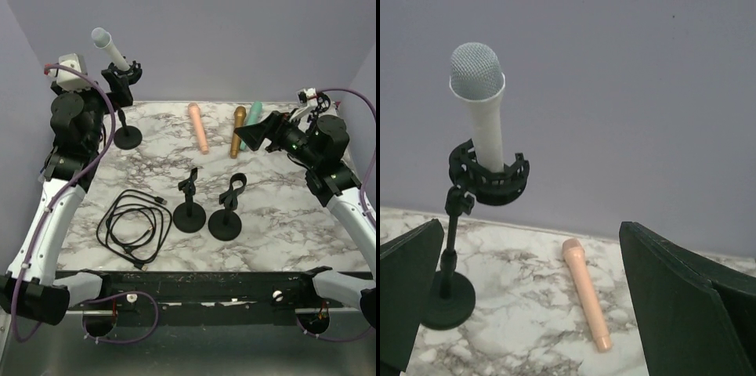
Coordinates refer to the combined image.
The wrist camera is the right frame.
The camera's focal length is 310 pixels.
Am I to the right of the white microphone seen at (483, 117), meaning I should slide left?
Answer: yes
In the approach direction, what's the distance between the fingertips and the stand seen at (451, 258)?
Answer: About 13.4cm along the axis.
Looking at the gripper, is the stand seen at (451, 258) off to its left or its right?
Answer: Hmm, left.
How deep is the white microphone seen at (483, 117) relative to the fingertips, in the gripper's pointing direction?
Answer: The white microphone seen at (483, 117): 16.1cm.
